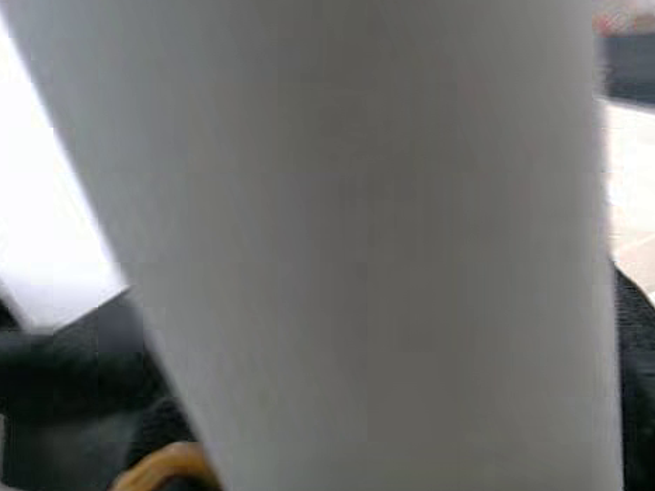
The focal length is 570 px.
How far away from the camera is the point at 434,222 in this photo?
0.046m

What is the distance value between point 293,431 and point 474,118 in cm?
3.6

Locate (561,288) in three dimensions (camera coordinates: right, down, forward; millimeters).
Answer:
(22, 4, 52)

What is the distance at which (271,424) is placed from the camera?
2.35 inches

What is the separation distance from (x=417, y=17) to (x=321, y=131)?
0.011 meters

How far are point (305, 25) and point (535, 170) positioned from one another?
0.022m

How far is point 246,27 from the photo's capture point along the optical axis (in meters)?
0.041

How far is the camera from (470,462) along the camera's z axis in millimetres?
58

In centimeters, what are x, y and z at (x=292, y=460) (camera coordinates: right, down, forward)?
(-0.4, 2.3, 6.1)

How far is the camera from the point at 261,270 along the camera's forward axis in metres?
0.050

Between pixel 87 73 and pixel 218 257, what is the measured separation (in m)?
0.018

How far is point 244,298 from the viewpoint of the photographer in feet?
0.172

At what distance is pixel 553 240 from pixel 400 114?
1.9 cm

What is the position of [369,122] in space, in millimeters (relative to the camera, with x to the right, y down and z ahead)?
(3, -9, 43)

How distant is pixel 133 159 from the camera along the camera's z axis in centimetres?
4.9

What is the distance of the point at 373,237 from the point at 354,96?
0.038ft

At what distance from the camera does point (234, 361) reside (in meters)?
0.057

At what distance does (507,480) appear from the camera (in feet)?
0.195
